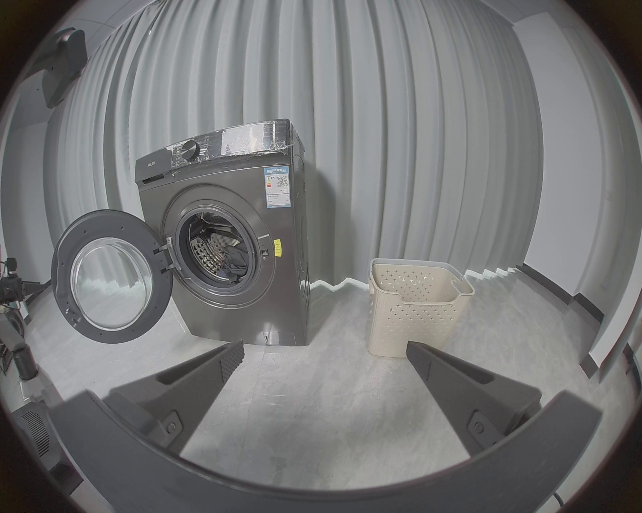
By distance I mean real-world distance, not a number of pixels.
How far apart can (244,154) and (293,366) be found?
0.774 meters

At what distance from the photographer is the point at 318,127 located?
2.794ft

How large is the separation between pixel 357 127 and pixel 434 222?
821 millimetres

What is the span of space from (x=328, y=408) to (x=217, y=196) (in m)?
0.782

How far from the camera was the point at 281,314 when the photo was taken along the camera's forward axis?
634mm

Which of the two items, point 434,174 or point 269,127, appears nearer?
point 269,127

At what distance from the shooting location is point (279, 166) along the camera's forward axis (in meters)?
0.427

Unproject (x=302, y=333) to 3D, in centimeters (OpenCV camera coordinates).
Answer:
(-7.8, 32.0, 67.9)

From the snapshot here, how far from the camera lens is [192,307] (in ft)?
2.084

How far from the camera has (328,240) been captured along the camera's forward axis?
1.130 m

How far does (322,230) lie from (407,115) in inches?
35.32

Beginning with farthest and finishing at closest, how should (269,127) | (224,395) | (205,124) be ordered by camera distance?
(205,124) → (224,395) → (269,127)

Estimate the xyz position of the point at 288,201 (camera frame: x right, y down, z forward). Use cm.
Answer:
(-9.3, -15.3, 46.6)

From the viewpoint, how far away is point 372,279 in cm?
60.8

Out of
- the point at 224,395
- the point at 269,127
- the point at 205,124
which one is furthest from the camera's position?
the point at 205,124

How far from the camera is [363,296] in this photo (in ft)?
3.537

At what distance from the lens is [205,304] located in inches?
24.62

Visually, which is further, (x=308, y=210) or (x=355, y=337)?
(x=308, y=210)

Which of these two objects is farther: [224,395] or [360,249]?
[360,249]

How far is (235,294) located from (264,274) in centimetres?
16.0

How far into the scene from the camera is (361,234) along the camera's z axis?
112.5cm

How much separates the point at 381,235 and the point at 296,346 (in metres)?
0.854

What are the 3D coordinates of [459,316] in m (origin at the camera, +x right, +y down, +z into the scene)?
(0.516, 0.226, 0.523)
